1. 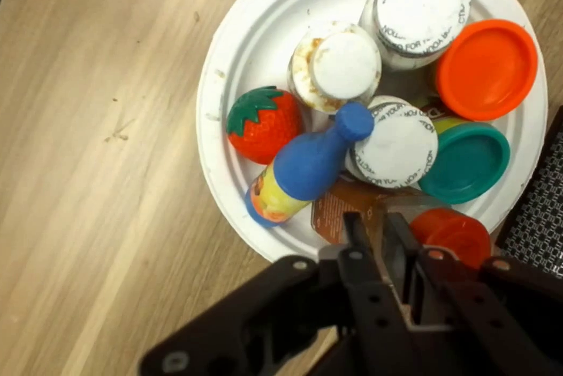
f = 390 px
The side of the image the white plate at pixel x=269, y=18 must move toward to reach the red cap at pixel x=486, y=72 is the right.
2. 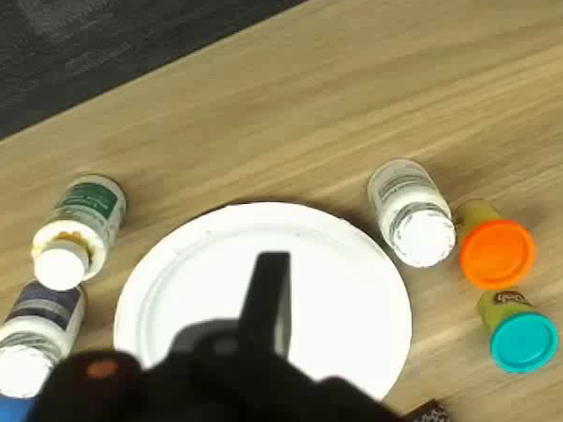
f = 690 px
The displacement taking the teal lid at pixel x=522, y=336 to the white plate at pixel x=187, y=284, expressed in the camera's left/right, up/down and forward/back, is 24.3 centimeters left, 4.1 centimeters up and 1.7 centimeters back.
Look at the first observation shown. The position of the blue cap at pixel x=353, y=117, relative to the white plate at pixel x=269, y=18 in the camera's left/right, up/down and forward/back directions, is 4.0 centimeters right, 7.2 centimeters down and 7.6 centimeters back.
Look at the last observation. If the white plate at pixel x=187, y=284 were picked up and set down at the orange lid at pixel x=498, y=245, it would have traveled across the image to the right.
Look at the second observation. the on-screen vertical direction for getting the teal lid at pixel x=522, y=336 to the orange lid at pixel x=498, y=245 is up
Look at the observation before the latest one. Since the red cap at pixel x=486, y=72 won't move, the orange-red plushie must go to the right in the image to meet it.
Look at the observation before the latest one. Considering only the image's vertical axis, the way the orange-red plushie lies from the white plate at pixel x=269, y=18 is down.
